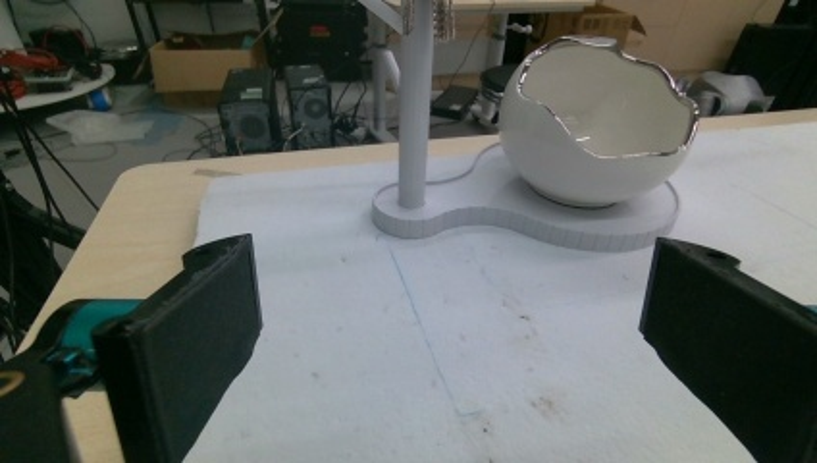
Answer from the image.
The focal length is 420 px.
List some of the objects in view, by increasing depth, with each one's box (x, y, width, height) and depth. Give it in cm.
1. white ceramic bowl: [499, 37, 199, 169]; 35.6 cm
2. black computer speaker: [218, 68, 65, 86]; 139.0 cm
3. black computer speaker: [283, 66, 52, 83]; 155.7 cm
4. cardboard box: [150, 33, 118, 60]; 212.7 cm
5. cardboard box: [526, 4, 120, 48]; 215.9 cm
6. cardboard box: [603, 0, 181, 77]; 276.3 cm

